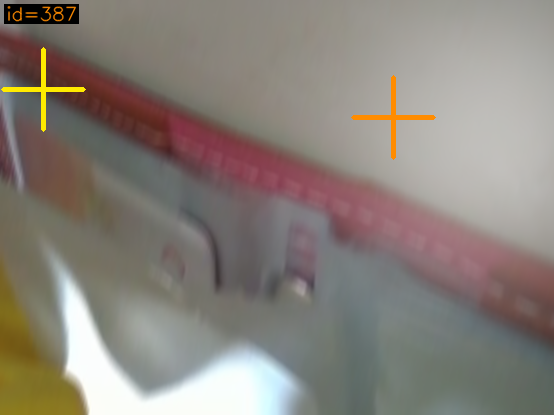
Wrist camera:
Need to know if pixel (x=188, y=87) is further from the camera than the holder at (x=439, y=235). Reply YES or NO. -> YES.
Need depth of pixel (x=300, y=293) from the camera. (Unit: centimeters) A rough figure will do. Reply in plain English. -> Pixel (x=300, y=293) sits 7 centimeters from the camera.
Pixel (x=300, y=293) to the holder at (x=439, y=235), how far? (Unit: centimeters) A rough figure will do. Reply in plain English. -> Measured in 3D, the distance from pixel (x=300, y=293) to the holder at (x=439, y=235) is 2 centimeters.
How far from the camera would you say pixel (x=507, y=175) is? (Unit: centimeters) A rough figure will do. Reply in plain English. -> From where the picture was taken, pixel (x=507, y=175) is about 6 centimeters away.
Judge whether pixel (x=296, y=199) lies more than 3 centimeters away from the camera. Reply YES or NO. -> YES.
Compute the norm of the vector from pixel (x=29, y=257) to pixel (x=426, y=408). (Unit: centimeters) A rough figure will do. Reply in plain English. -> The real-world distance between pixel (x=29, y=257) and pixel (x=426, y=408) is approximately 7 centimeters.
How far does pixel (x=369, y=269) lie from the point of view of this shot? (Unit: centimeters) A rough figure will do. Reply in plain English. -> Relative to the camera, pixel (x=369, y=269) sits at a depth of 7 centimeters.
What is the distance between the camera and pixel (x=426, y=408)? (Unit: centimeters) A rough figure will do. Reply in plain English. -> The depth at pixel (x=426, y=408) is 7 centimeters.
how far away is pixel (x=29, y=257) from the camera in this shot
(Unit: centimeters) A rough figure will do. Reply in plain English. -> In camera coordinates, pixel (x=29, y=257) has a depth of 11 centimeters.
